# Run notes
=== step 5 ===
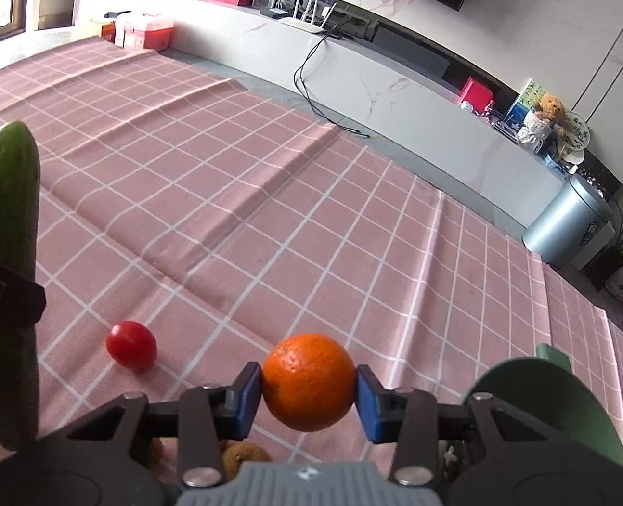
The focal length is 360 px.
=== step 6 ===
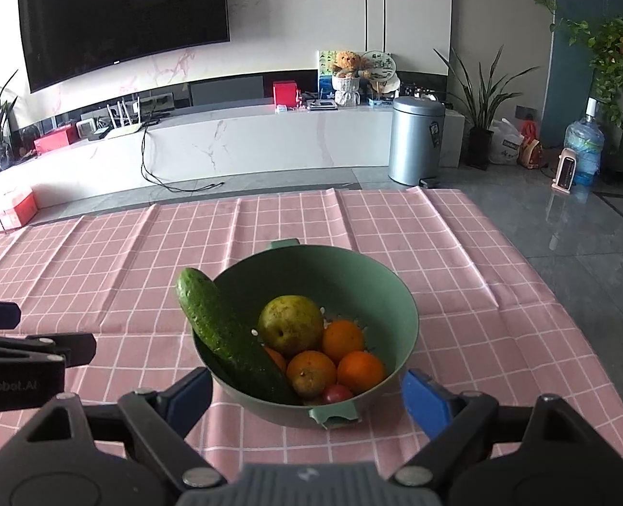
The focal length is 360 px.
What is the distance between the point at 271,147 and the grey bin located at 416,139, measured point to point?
Around 0.69 metres.
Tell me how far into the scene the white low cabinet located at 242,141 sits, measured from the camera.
Around 1.68 metres.
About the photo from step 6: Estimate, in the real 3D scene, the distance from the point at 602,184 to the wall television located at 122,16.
Around 3.03 metres.
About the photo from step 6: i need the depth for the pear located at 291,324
Around 0.31 metres.
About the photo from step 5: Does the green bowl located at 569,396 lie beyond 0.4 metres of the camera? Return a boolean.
False
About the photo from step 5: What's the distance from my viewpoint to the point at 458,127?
Around 1.38 metres.
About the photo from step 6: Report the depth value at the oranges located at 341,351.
Around 0.32 metres.
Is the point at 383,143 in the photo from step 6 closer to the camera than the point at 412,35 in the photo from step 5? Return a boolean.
False
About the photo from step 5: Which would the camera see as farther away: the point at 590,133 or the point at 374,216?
The point at 590,133.
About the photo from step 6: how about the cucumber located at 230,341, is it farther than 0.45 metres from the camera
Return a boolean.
False
